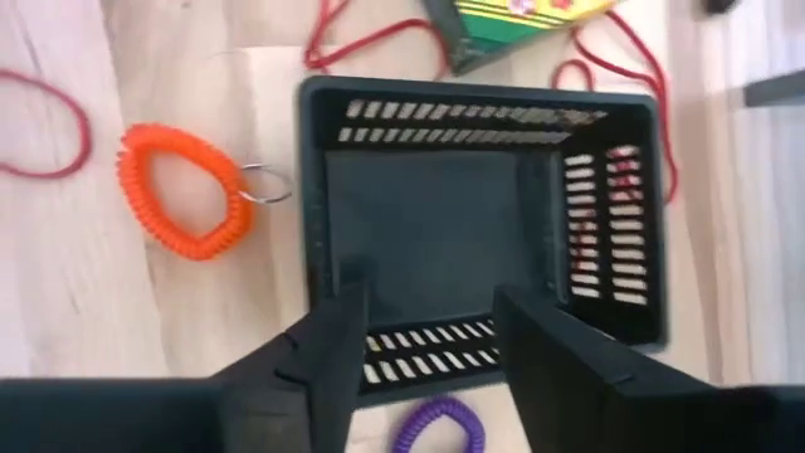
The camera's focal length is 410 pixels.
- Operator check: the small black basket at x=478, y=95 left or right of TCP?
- Right
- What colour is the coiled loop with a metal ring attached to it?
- Bright orange
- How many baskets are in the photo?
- There is one basket.
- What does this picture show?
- A gripper reaches over an empty dark plastic basket on a pale wooden surface, with coiled loops, red cord and a colourful box around it.
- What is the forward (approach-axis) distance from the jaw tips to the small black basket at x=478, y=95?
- 59 mm
